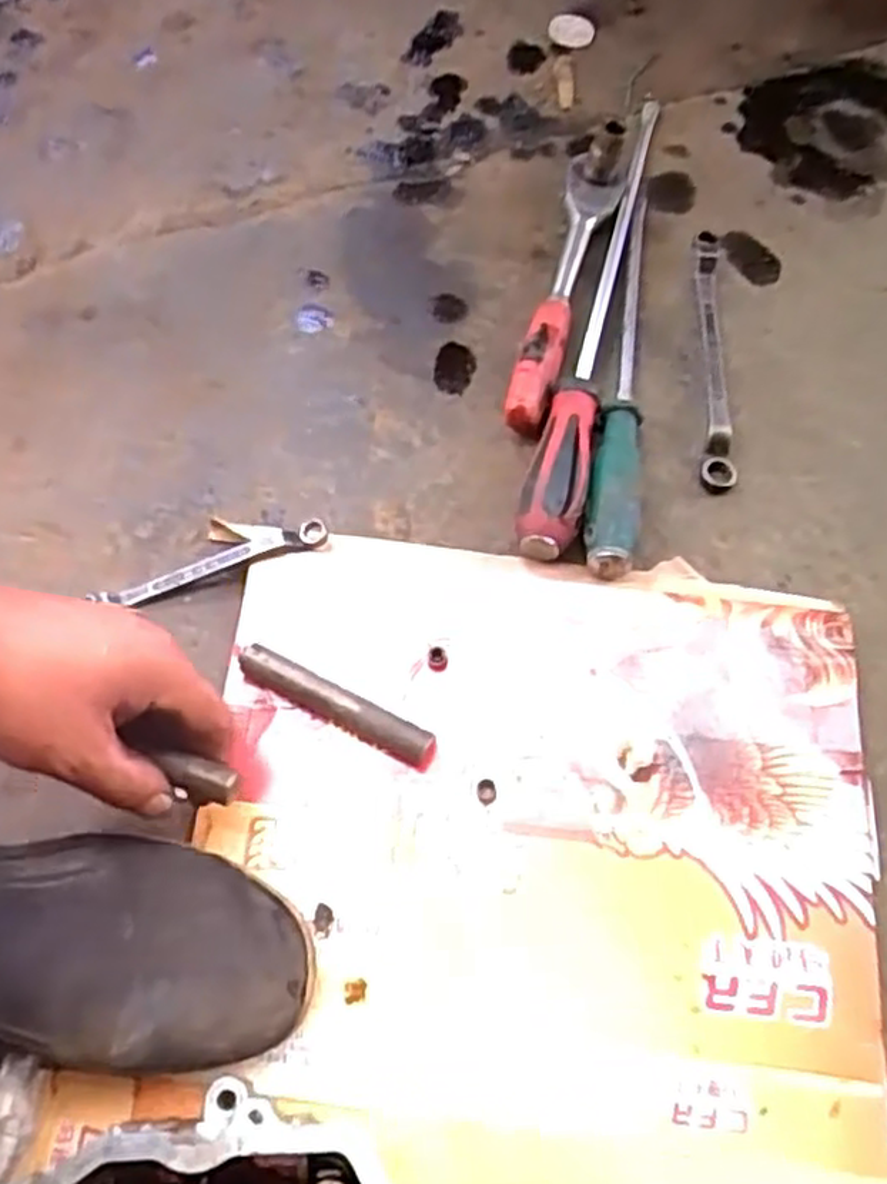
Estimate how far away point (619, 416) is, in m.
0.568
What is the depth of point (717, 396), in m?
0.590
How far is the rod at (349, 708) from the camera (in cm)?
48.4
